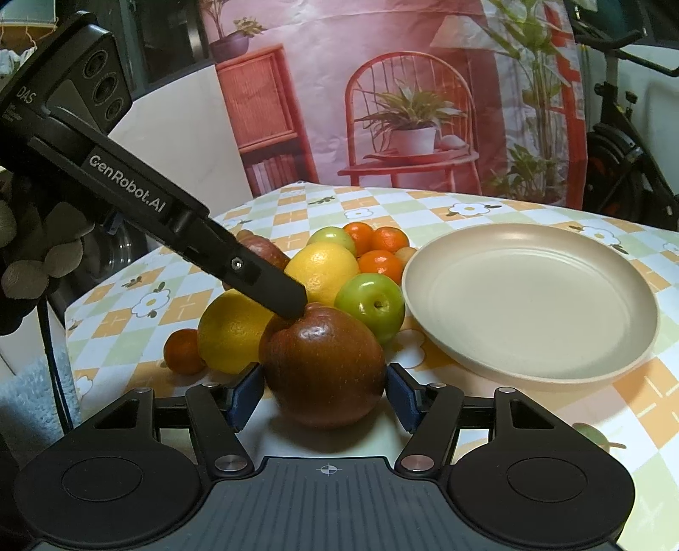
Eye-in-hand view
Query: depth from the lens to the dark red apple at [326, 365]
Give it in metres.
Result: 0.120 metres
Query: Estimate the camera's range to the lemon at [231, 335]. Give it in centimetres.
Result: 18.2 centimetres
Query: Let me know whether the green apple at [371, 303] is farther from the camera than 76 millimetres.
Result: yes
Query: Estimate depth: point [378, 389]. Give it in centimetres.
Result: 13.0 centimetres
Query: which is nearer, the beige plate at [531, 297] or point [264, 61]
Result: the beige plate at [531, 297]
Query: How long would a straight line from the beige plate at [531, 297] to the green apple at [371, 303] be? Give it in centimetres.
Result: 12.7 centimetres
